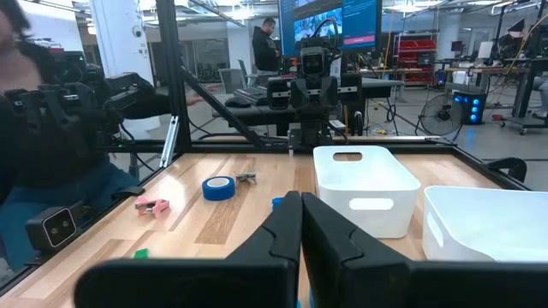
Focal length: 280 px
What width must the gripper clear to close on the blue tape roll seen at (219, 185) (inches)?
2.4 in.
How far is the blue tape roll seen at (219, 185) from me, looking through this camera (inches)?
21.0 in.
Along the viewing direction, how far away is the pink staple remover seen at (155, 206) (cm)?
47.9 cm.
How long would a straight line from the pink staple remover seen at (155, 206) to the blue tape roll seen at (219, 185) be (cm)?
11.8 cm.
